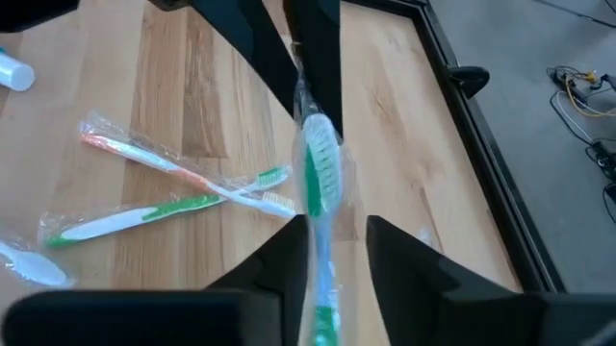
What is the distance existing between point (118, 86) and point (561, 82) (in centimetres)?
338.3

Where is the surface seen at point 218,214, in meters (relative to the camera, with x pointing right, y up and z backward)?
(-0.076, -0.035, -0.266)

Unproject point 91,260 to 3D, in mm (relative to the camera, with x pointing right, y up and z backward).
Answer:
(-153, -61, -219)

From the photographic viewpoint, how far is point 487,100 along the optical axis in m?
2.130

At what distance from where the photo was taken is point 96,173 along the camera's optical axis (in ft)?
0.807

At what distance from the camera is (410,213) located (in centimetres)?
34.0

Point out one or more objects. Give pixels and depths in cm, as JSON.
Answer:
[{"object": "wrapped toothbrush", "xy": [318, 173], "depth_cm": 9.3}]

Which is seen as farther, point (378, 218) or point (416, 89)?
point (416, 89)

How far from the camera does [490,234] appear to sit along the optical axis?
0.367 metres

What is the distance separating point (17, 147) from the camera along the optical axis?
23.5 cm

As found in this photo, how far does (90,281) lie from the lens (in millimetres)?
213

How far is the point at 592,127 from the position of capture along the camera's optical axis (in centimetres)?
245.7

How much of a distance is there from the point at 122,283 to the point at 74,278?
0.098ft

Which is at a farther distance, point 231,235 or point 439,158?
point 439,158

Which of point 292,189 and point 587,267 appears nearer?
point 292,189

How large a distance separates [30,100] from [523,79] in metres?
2.997

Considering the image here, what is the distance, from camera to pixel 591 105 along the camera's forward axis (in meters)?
2.610

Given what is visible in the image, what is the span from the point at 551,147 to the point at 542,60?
1.059m
